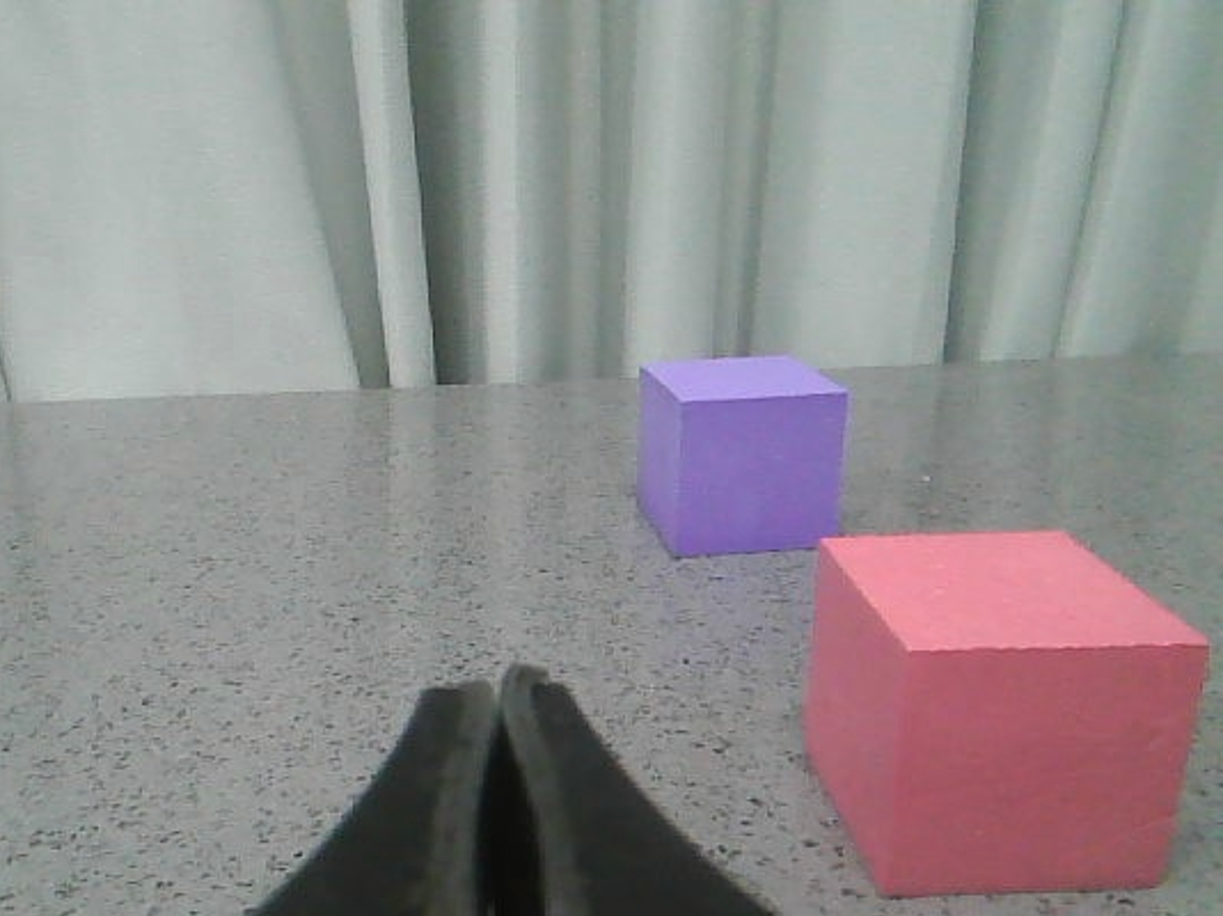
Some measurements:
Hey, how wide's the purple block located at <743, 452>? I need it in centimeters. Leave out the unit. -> 8.1
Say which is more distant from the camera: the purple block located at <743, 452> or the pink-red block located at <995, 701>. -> purple block
